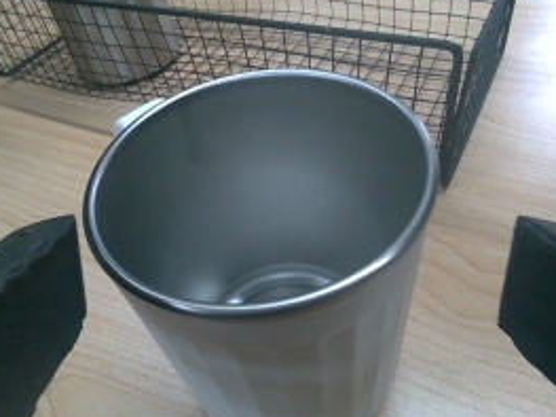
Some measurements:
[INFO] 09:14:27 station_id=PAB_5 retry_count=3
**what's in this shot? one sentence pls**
An empty metal-lined cup stands on a light wood-grain surface between two dark gripper fingers, with a wire mesh basket holding another metallic container behind it.

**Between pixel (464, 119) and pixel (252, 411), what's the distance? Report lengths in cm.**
Around 17.3 centimeters

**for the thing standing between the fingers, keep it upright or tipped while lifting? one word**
Upright

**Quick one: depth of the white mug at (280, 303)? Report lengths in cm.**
Around 8.6 centimeters

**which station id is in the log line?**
Station PAB_5

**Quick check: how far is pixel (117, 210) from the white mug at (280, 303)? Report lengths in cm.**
Around 6.4 centimeters

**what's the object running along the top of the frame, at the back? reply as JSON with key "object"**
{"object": "wire mesh basket"}

